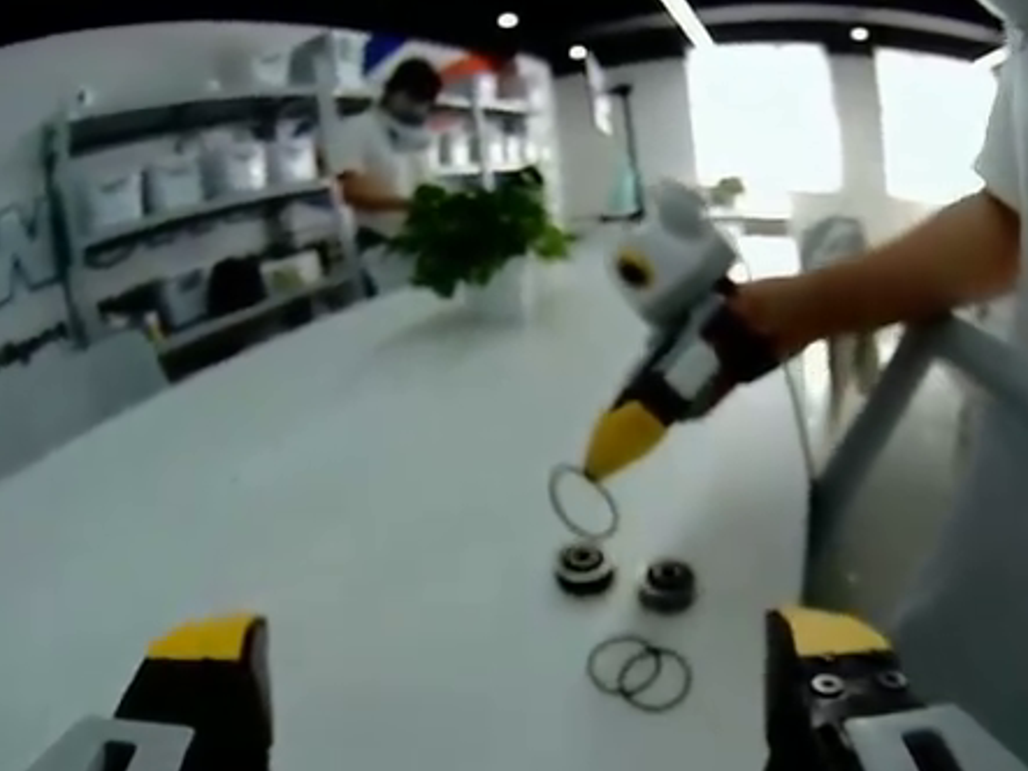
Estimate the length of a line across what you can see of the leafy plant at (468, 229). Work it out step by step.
Actual size ≈ 29.8 cm
Endpoints: (400, 252), (543, 205)
Size in pixels = sqrt((543 - 400)^2 + (252 - 205)^2) = 151 px
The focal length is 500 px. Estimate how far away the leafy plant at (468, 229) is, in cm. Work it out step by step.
Distance = focal length * actual size / size in pixels = 500 * 29.8 / 151 = 98.7 cm
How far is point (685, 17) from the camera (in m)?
3.182
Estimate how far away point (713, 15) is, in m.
3.379
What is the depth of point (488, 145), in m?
3.839
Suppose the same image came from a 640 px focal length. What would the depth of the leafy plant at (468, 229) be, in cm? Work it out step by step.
Distance = focal length * actual size / size in pixels = 640 * 29.8 / 151 = 126.3 cm
